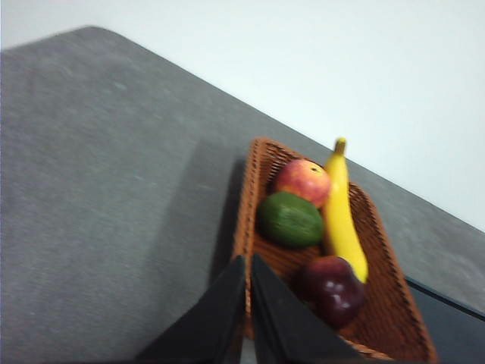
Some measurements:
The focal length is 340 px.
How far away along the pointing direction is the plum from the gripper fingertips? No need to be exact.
Close to 14 centimeters.
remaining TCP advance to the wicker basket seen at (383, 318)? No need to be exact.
17 centimeters forward.
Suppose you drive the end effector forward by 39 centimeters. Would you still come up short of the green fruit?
No
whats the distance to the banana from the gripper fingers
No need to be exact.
Around 33 centimeters, I'd say.
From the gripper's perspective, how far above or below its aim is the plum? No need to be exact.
I'd say 12 centimeters down.
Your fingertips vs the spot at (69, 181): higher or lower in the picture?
The fingertips are lower in the picture.
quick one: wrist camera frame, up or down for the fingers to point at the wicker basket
Down, in its own frame.
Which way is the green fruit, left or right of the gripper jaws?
Right!
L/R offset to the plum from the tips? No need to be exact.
Just about 7 centimeters to the right.
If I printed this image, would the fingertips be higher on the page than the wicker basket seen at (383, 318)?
Yes.
